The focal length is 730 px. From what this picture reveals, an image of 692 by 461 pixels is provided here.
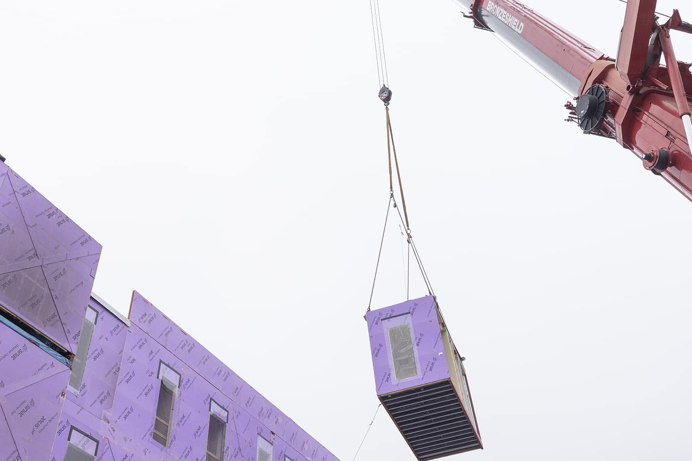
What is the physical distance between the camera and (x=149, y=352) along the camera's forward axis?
718 inches

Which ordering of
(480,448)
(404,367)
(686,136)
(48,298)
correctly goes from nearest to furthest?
(686,136) → (48,298) → (404,367) → (480,448)

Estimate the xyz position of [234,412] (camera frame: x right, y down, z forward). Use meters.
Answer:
(-3.24, 5.24, 21.21)

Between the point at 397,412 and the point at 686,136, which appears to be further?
the point at 397,412

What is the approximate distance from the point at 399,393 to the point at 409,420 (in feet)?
4.74

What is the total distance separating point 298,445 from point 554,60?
1584cm

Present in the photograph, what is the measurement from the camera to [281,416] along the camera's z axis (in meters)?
23.9

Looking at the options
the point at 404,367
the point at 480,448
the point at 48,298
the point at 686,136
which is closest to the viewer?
the point at 686,136

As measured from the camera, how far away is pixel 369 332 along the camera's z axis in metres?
18.4

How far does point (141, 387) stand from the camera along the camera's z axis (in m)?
17.6

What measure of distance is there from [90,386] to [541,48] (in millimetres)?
11821

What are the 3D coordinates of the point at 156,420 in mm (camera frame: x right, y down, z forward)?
(-4638, 4635, 17910)

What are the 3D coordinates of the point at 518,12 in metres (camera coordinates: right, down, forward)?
(3.58, -4.52, 14.89)

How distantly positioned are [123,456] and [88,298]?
4.02 m

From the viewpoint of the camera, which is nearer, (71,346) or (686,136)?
(686,136)

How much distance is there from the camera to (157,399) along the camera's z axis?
18.0m

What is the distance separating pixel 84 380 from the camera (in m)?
15.8

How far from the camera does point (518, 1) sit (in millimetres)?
15781

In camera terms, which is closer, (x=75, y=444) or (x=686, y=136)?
(x=686, y=136)

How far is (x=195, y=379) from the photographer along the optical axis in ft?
65.4

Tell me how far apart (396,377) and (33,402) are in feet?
27.2

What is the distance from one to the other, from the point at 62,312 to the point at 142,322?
4712 millimetres

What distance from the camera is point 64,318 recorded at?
44.6ft
